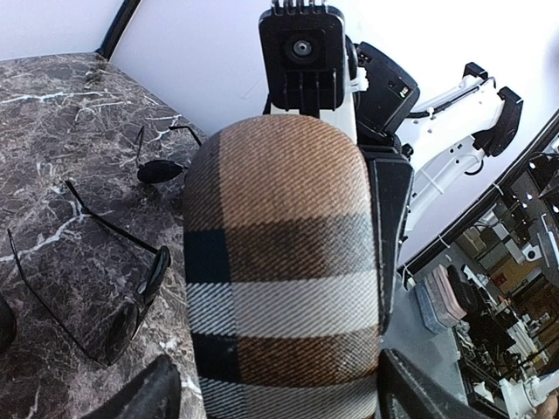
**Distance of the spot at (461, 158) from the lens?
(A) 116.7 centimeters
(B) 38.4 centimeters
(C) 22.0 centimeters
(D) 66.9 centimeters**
(B)

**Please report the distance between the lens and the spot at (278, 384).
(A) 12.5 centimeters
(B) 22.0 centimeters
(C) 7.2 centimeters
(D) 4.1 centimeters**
(C)

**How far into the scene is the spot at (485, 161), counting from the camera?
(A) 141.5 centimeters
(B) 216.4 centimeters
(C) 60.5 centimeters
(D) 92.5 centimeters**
(C)

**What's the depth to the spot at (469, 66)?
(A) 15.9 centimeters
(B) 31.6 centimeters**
(B)

